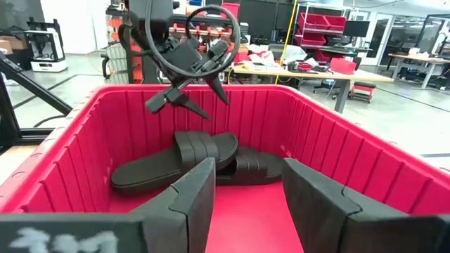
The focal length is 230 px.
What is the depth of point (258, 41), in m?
4.154
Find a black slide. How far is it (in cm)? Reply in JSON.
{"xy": [150, 172], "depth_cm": 44.9}
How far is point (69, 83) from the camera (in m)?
3.693
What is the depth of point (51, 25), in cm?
417.2
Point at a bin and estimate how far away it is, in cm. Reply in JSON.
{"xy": [110, 133], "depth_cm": 44.2}
